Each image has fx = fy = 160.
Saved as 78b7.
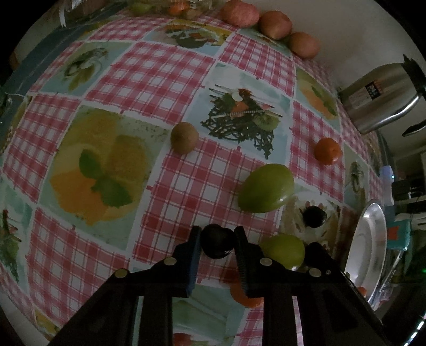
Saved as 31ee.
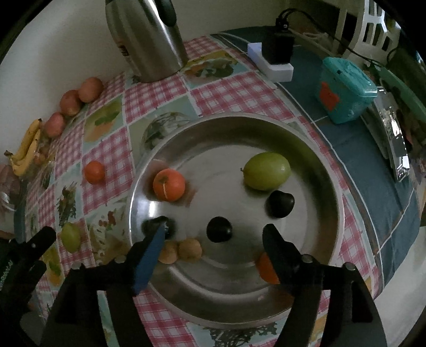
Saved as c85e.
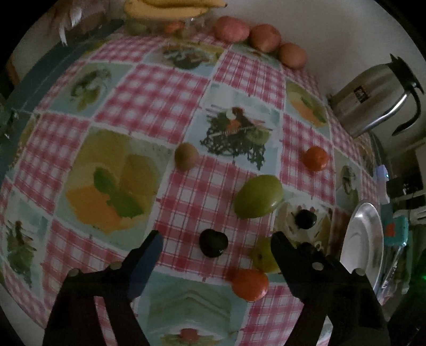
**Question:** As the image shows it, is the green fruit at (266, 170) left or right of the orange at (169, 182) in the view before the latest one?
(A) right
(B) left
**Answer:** (A)

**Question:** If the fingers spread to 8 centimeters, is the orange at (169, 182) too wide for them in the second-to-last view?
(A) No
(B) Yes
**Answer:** (A)

